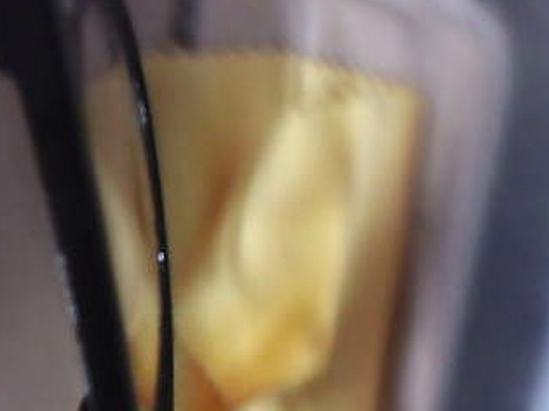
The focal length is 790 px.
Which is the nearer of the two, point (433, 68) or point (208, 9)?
point (433, 68)

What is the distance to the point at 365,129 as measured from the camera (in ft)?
0.359

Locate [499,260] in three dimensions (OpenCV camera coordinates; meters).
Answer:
(0.030, 0.007, 0.107)

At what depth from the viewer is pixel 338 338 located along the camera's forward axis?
0.115 m

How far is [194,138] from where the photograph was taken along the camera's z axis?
127 millimetres

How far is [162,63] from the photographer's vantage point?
12.6cm

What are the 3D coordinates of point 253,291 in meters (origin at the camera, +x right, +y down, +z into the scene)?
(-0.003, 0.013, 0.123)

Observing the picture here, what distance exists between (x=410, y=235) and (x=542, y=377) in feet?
0.081

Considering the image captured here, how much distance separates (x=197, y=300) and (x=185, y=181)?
0.064ft

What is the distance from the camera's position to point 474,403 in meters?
0.114

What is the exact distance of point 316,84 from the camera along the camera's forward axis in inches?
4.59

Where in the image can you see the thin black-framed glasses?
[81,255]

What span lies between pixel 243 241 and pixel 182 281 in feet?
0.048

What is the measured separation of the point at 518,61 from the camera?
0.099 m

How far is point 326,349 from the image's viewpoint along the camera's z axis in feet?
0.381
